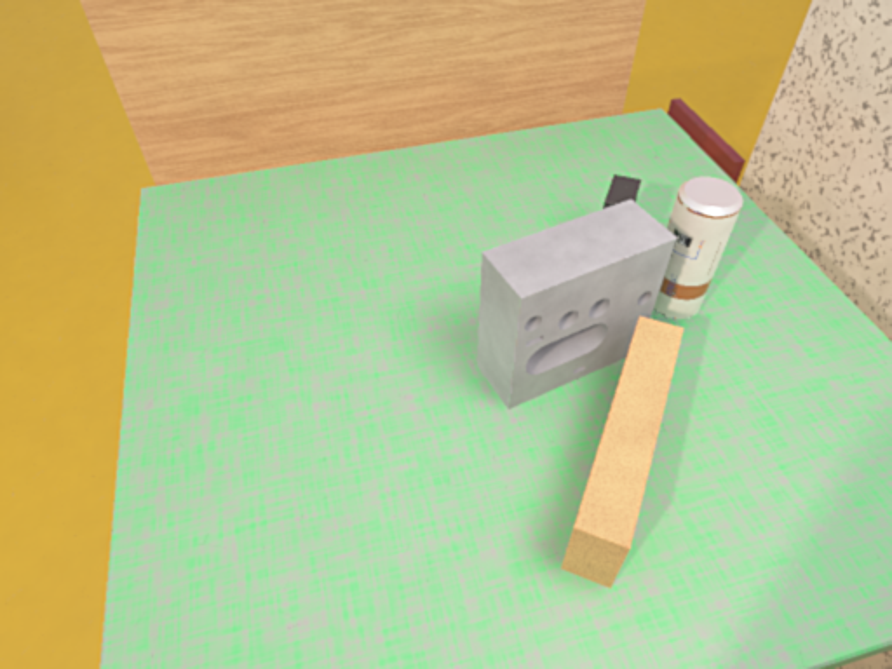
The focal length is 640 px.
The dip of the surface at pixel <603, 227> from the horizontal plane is 0 deg.
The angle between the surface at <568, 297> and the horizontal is 90 deg.
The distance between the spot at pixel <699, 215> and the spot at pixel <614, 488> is 250 millimetres.
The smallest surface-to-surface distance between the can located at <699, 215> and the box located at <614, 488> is 75 millimetres.
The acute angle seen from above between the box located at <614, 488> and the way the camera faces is 24 deg.
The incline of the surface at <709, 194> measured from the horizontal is 0 deg.
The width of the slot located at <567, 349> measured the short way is 36 millimetres.
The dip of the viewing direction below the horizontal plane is 48 deg.
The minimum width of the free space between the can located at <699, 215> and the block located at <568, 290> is 44 millimetres.
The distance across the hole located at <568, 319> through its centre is 19 millimetres.
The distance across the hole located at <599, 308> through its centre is 21 millimetres.
